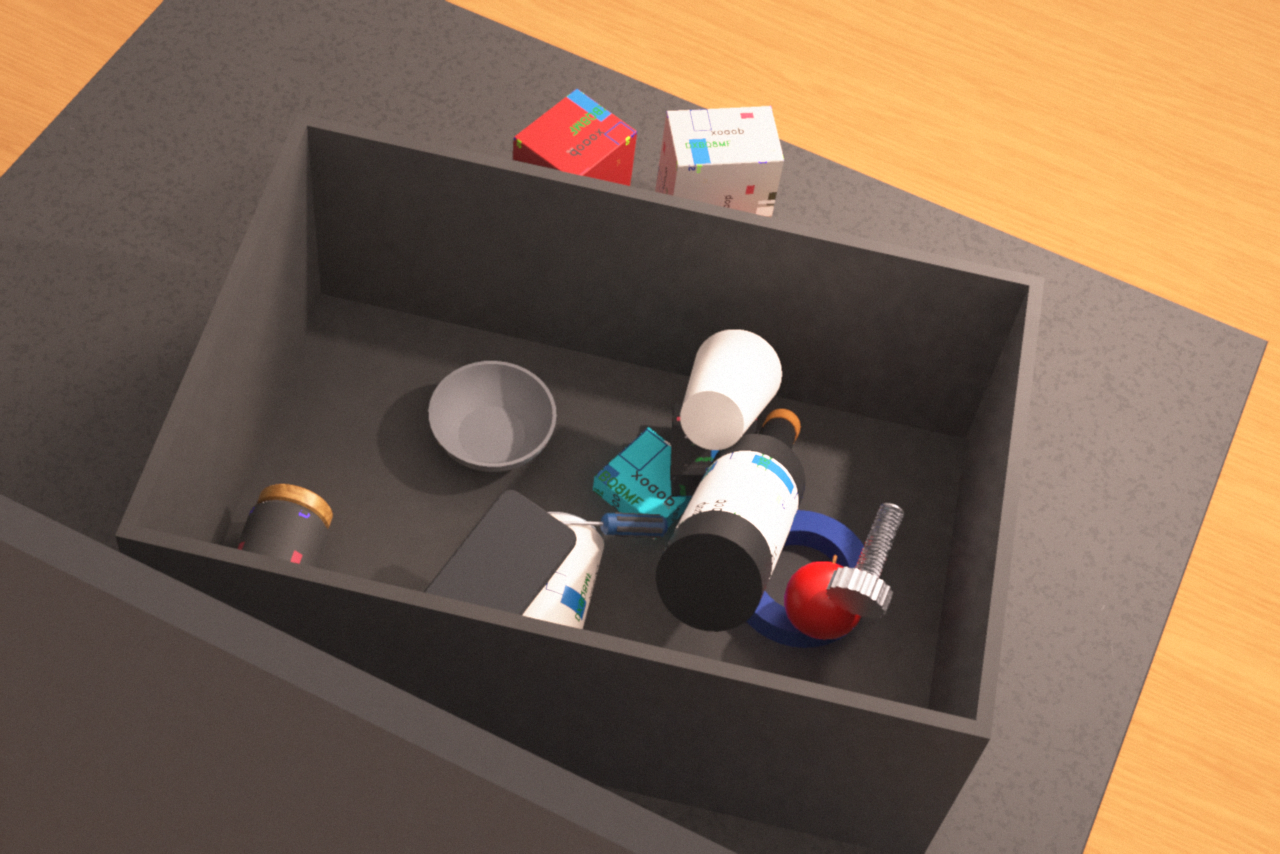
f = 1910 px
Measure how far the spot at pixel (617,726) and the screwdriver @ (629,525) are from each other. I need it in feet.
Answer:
Approx. 0.6 feet.
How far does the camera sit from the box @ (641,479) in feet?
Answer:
Approx. 5.2 feet.
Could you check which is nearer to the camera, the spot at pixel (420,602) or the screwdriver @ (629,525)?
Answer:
The spot at pixel (420,602).
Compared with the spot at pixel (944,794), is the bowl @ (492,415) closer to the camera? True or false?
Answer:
False.
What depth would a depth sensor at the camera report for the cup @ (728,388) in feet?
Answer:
Approx. 4.8 feet.
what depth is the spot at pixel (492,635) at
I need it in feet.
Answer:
Approx. 4.2 feet.
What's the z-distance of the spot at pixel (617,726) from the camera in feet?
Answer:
Approx. 4.5 feet.
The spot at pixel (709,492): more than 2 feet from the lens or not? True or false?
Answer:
True.
